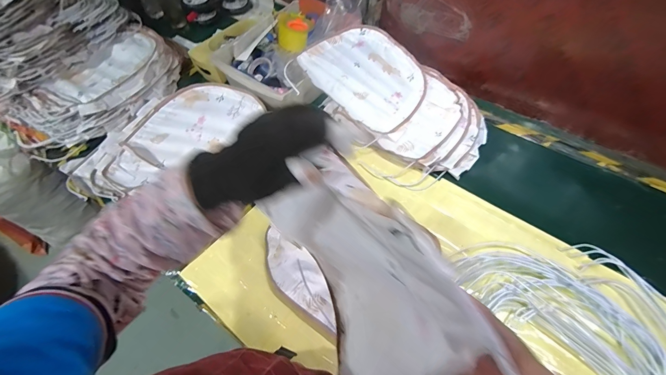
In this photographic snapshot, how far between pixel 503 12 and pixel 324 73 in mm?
507

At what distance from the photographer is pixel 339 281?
518 millimetres

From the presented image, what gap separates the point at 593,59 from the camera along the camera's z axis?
2.595ft

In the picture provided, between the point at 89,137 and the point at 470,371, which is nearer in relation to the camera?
the point at 470,371

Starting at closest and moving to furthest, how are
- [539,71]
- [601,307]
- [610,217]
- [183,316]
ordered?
[601,307] → [610,217] → [539,71] → [183,316]

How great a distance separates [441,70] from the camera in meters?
1.042

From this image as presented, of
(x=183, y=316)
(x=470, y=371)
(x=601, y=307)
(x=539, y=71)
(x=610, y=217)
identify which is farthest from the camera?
(x=183, y=316)

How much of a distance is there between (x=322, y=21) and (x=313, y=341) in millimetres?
977

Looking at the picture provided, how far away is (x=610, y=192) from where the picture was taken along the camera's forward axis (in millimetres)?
830

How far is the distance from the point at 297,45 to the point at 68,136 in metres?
0.764

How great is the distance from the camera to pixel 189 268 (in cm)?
72.9

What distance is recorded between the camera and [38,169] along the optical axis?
1043 millimetres

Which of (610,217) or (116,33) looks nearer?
(610,217)

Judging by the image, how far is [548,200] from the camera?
2.767 feet

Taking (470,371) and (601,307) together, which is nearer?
(470,371)

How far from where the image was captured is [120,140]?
0.887 meters

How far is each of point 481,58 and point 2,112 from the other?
60.27 inches

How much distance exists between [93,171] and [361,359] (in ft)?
2.922

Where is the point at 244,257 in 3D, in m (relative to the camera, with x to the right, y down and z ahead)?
(-0.210, 0.165, 0.733)

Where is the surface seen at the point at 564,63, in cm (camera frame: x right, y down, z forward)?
(62.2, -33.3, 83.5)

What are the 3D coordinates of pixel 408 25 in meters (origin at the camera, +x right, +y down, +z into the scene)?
(0.245, -0.522, 1.003)

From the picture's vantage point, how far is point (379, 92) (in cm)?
95.8

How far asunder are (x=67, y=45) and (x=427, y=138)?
3.839ft
